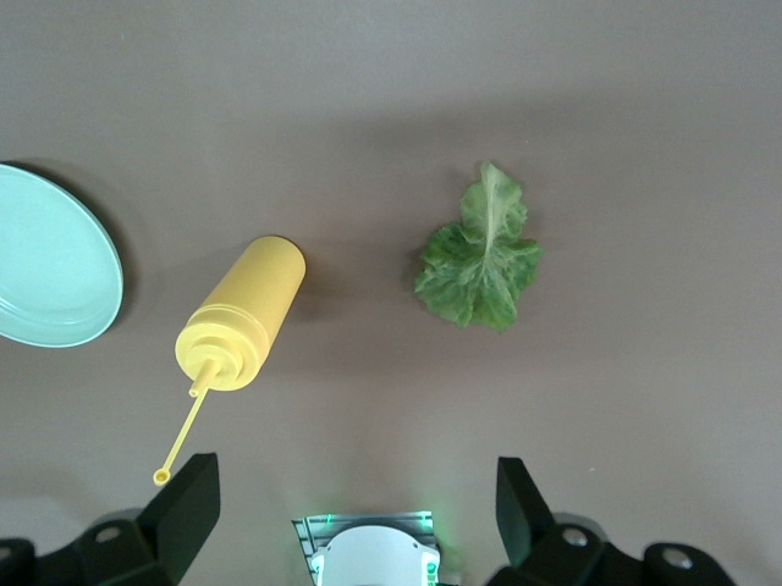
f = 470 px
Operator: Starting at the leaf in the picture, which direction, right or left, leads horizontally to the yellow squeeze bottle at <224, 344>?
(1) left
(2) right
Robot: (1) left
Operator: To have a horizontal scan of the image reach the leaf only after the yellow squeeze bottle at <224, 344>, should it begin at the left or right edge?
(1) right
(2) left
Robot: (2) left
